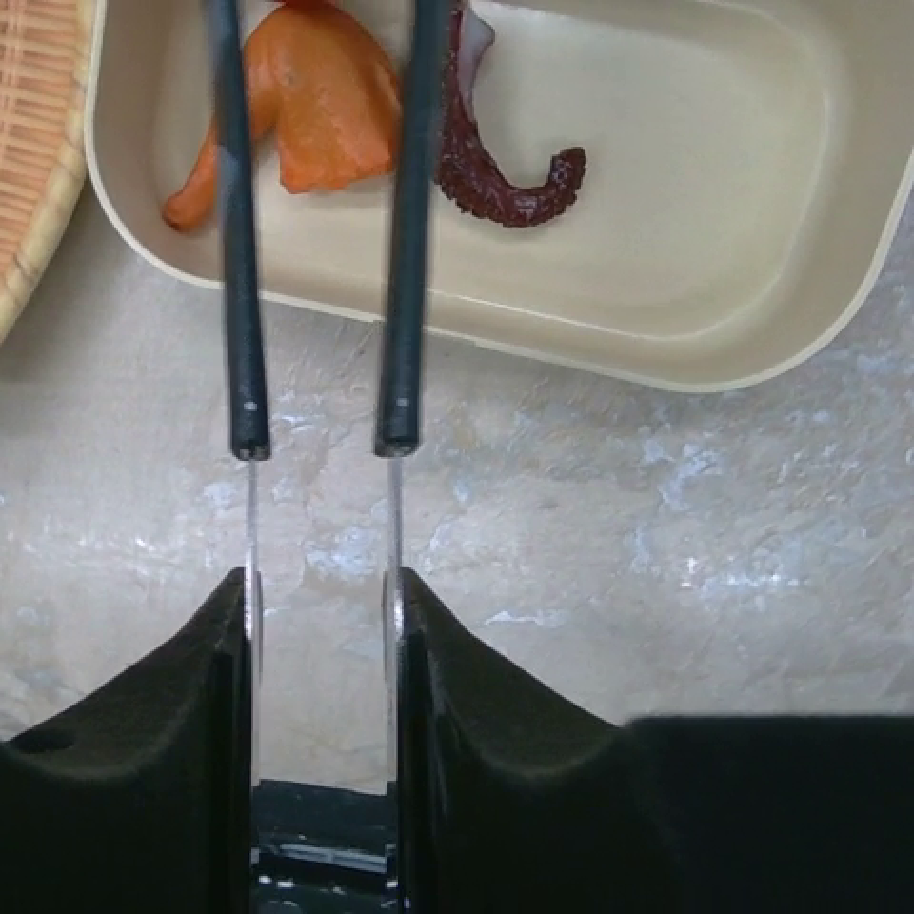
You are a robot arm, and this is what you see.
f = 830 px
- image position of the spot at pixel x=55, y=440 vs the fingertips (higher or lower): higher
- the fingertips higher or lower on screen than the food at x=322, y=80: lower
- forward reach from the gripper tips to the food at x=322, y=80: 5.2 in
